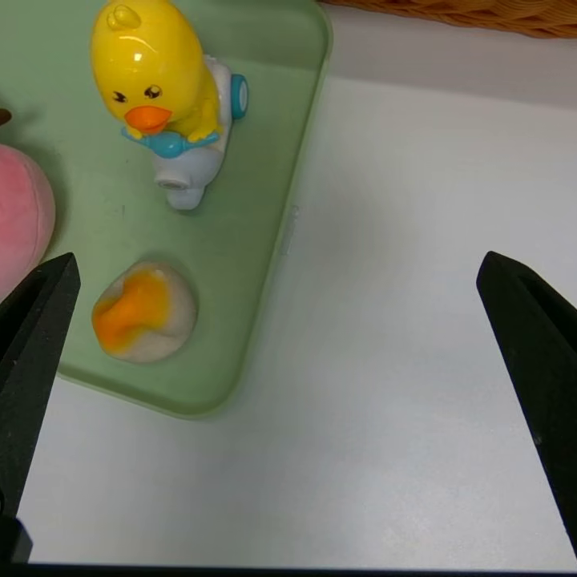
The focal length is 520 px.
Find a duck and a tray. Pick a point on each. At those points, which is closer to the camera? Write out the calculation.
Duck: at (151, 73), depth ≈ 22.8 cm
Tray: at (8, 46), depth ≈ 38.2 cm
Compare the depths: 22.8 < 38.2
Answer: duck
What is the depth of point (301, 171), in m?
0.323
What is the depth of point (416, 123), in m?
0.311
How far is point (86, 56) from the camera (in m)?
0.366
